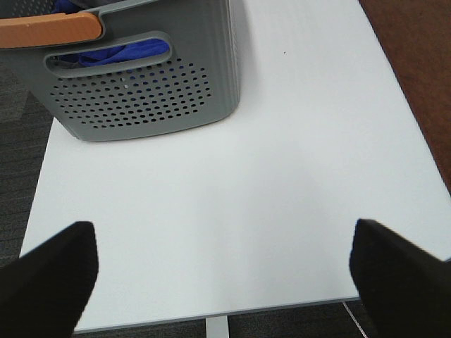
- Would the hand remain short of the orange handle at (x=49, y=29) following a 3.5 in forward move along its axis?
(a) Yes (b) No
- a
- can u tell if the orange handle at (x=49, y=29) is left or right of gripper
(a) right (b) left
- b
